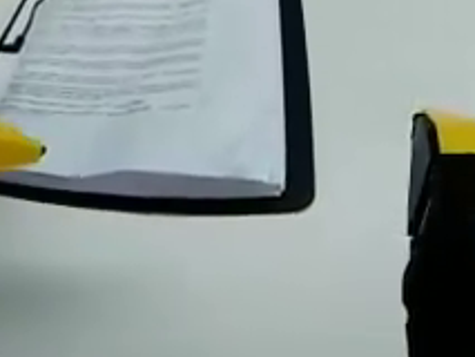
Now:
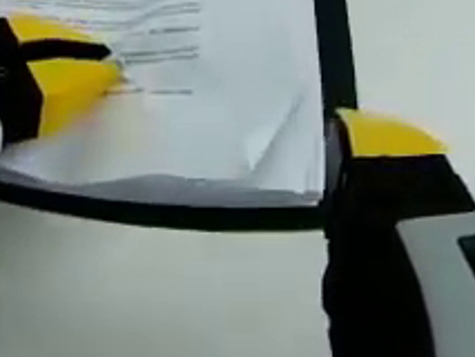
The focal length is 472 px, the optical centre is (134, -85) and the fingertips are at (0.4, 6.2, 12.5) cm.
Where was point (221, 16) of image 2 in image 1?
[215, 62]
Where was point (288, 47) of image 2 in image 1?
[262, 85]
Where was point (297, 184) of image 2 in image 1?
[266, 178]
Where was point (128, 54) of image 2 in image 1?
[142, 87]
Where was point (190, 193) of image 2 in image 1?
[187, 186]
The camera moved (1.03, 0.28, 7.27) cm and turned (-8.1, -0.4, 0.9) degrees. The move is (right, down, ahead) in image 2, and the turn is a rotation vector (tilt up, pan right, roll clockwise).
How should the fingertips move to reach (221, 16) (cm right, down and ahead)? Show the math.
Match in image 1: (215, 62)
Lens distortion: too large to triangulate
Depth by eye: about 21.2 cm
Right of the camera: about 4.1 cm
Down from the camera: about 4.7 cm
Offset = (right, down, depth) - fingertips = (4.1, 4.7, 21.2) - (0.4, 6.2, 12.5) = (3.7, -1.5, 8.7) cm
If I closed now, would that point be between the fingertips? no
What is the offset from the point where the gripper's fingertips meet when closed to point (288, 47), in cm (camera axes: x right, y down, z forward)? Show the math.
Match in image 1: (262, 85)
Lens distortion: too large to triangulate
Depth by eye: about 18.6 cm
Right of the camera: about 6.5 cm
Down from the camera: about 5.6 cm
Offset = (right, down, depth) - fingertips = (6.5, 5.6, 18.6) - (0.4, 6.2, 12.5) = (6.1, -0.6, 6.1) cm
If I closed now, would that point be between the fingertips? no
